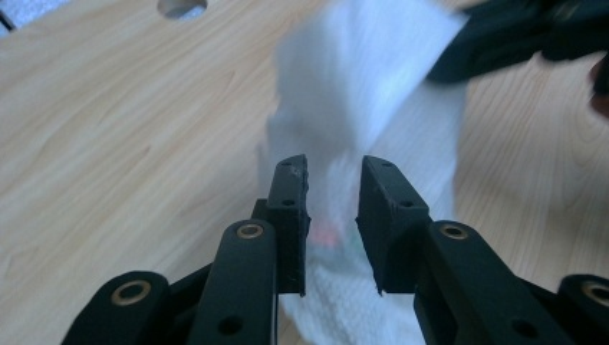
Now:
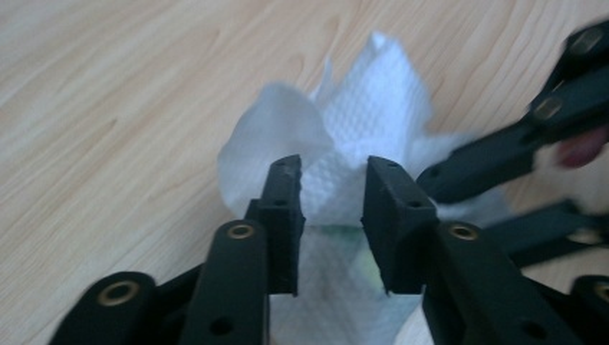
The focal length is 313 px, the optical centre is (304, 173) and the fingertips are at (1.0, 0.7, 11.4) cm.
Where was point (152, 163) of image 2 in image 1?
[183, 183]
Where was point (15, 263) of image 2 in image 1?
[68, 269]
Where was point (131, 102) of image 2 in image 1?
[162, 132]
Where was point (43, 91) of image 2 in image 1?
[86, 123]
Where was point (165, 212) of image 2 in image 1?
[195, 224]
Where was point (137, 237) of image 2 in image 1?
[172, 246]
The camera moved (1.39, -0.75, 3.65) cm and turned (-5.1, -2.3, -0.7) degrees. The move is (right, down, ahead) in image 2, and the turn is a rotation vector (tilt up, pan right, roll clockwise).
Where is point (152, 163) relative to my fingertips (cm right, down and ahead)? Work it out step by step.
Match in image 1: (183, 183)
Lens distortion: small
Corrected for the turn = (183, 183) rotated by (5.1, 2.3, 0.7) degrees = (197, 154)
Disparity in x = 197 − 152 = 45 px
Pixels from centre = 197 − 304 = -107 px
Depth = (focal length × move right − pixels from centre × move ahead) ÷ disparity = (313 × 1.39 − (-107) × 3.65) ÷ 45 = (435.07 − (-390.55)) ÷ 45 = 825.62 ÷ 45 = 18.3 cm
Right of the camera = (x − centre x) × depth ÷ focal length = (152 − 304) × 18.3 ÷ 313 = -8.9 cm
Down from the camera = (y − centre y) × depth ÷ focal length = (163 − 173) × 18.3 ÷ 313 = -0.6 cm
Offset = (right, down, depth) − fingertips = (-8.9, -0.6, 18.3) − (1.0, 0.7, 11.4) = (-9.9, -1.3, 6.9) cm
Would the fingertips close on that exact spot? no
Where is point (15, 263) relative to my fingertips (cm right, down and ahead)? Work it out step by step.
Match in image 1: (68, 269)
Lens distortion: small
Corrected for the turn = (68, 269) rotated by (5.1, 2.3, 0.7) degrees = (91, 234)
Disparity in x = 91 − 15 = 76 px
Pixels from centre = 91 − 304 = -213 px
Depth = (focal length × move right − pixels from centre × move ahead) ÷ disparity = (313 × 1.39 − (-213) × 3.65) ÷ 76 = (435.07 − (-777.45)) ÷ 76 = 1212.52 ÷ 76 = 16.0 cm
Right of the camera ≈ -15.0 cm
Down from the camera ≈ 4.7 cm
Offset = (right, down, depth) − fingertips = (-15.0, 4.7, 16.0) − (1.0, 0.7, 11.4) = (-16.0, 4.0, 4.6) cm
Would the fingertips close on that exact spot? no
